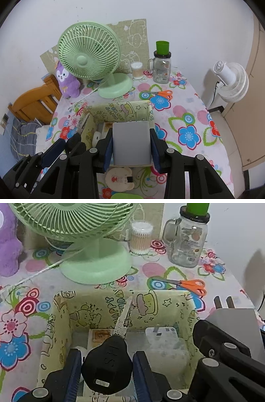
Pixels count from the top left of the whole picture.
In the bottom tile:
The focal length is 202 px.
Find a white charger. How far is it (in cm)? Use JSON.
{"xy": [163, 336], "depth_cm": 26.7}
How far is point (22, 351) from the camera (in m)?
0.324
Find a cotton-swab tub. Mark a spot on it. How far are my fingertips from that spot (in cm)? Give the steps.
Where the fingertips would meet: at (104, 355), depth ≈ 13.1 cm
Cotton-swab tub: at (140, 237), depth ≈ 47.4 cm
Forward = object depth - fingertip depth = 47.4 - 13.1 = 34.3 cm
Right of the fingertips ≈ 8.7 cm
Down from the fingertips ≈ -19.5 cm
Distance = sqrt(forward^2 + right^2 + down^2) = sqrt(34.3^2 + 8.7^2 + (-19.5)^2) = 40.4 cm
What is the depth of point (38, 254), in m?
0.522
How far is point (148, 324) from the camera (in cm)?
32.2
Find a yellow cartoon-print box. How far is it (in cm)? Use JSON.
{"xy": [56, 326], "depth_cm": 25.9}
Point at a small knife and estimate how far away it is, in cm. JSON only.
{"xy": [107, 365], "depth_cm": 11.8}
